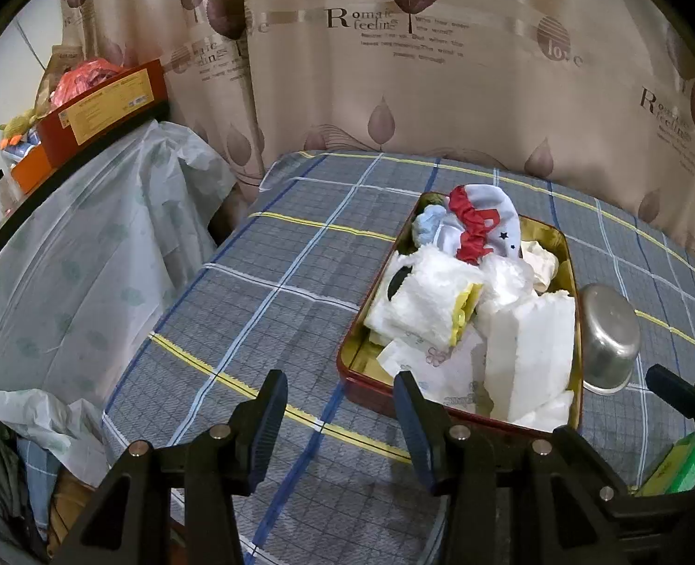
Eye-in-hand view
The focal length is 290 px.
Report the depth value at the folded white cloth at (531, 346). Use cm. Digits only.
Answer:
14
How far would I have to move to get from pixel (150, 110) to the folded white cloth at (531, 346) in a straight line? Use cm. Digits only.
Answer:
84
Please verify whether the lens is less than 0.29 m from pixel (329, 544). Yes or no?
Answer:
yes
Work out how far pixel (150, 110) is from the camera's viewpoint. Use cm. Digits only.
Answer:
49
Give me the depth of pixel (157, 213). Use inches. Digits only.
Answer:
23
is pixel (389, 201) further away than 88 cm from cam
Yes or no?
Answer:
no
